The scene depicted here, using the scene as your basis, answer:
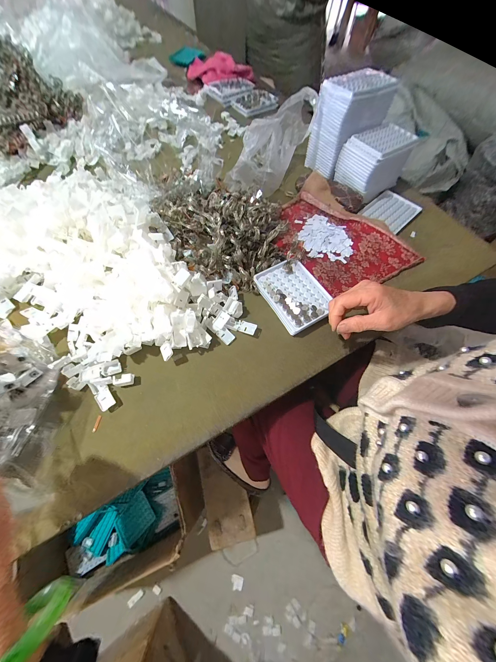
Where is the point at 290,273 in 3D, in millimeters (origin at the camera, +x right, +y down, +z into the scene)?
(78, -106, 416)

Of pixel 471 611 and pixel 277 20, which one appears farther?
pixel 277 20

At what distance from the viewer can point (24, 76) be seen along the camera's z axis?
60.2 cm

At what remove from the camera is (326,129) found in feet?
1.642

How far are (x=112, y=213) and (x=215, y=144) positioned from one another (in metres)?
0.441

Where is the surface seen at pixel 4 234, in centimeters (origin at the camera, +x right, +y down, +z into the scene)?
(-39.1, -15.6, 36.1)

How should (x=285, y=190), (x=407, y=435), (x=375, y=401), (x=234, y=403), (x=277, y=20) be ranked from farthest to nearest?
(x=277, y=20), (x=285, y=190), (x=234, y=403), (x=375, y=401), (x=407, y=435)

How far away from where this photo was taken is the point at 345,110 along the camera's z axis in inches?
17.75

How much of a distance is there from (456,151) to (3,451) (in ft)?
6.680

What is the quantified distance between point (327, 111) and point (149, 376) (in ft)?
2.105

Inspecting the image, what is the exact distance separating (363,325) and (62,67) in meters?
1.100

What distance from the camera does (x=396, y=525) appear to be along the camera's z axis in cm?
16.7

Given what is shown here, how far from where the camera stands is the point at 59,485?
28.6 cm

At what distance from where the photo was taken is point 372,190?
0.525 metres

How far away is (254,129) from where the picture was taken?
41.6 centimetres

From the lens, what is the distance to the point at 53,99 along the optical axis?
24.17 inches

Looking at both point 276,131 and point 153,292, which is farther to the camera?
point 276,131

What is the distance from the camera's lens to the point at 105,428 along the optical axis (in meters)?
0.316

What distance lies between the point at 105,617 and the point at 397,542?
41.22 inches

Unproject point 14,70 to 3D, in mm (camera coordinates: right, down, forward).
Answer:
(-626, -697, 598)

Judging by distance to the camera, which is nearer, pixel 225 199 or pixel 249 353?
pixel 249 353

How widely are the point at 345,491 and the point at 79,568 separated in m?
0.876

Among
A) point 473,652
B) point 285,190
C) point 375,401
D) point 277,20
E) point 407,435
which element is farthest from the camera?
point 277,20
